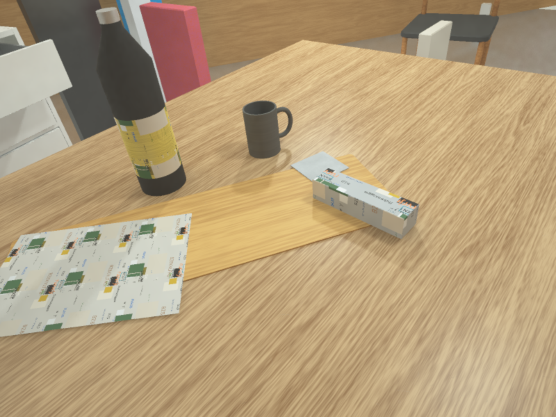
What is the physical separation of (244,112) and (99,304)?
1.407 ft

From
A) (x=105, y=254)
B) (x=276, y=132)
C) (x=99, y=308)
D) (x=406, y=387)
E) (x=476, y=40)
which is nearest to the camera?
(x=406, y=387)

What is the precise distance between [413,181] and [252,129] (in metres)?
0.320

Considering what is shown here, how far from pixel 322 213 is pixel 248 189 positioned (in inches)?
6.02

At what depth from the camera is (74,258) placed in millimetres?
608

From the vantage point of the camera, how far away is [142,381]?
44.1cm

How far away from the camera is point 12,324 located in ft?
1.700

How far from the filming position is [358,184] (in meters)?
0.627

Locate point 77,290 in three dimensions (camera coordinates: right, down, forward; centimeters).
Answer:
(-28.9, 11.9, 55.5)

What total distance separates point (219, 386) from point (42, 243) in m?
0.418

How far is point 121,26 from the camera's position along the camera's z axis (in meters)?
0.579

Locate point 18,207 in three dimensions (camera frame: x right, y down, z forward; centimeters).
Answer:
(-49.8, -0.2, 74.0)

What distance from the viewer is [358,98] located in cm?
98.7

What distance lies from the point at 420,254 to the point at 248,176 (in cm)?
35.1

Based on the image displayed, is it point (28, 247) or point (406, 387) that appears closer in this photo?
point (406, 387)

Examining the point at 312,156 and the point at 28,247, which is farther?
the point at 312,156

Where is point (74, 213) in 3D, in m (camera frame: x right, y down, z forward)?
(-0.374, 0.008, 0.709)

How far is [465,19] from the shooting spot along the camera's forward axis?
213.4 centimetres

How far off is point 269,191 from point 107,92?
12.21 inches

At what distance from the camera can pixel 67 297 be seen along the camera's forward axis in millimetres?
547

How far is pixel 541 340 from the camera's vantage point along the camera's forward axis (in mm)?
437

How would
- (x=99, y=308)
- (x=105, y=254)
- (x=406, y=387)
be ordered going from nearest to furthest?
(x=406, y=387) → (x=99, y=308) → (x=105, y=254)
